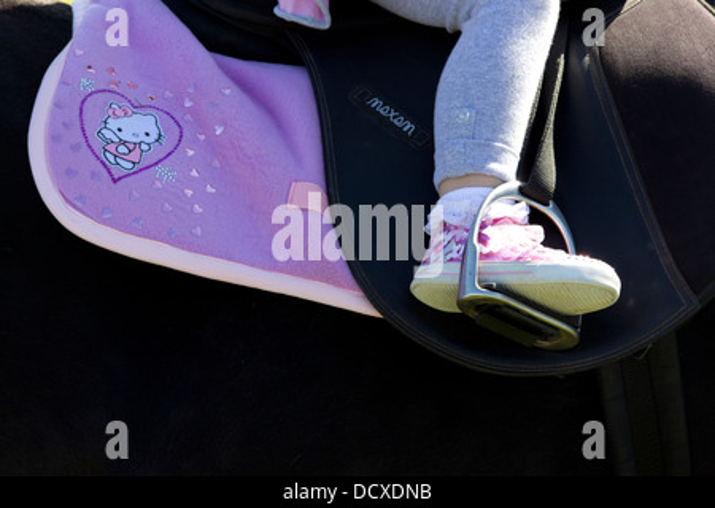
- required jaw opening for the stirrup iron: 10.7 cm.
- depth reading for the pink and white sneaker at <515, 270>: 104.2 cm.
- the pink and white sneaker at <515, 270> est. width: 6.2 cm.
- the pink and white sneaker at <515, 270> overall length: 16.6 cm.
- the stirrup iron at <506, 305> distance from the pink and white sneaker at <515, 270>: 3.1 cm.
